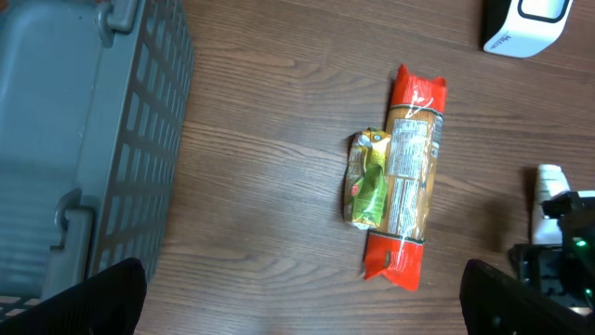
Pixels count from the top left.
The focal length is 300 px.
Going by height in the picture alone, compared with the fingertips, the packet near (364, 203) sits higher.
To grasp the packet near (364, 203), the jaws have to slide right.
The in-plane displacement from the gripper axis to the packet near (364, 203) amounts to 83mm to the right and 137mm down.
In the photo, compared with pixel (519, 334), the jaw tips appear higher.
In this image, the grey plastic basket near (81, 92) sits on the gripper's left.
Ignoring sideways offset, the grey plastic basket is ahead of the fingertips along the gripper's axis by 338mm.
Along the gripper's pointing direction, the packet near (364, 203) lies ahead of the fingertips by 255mm.
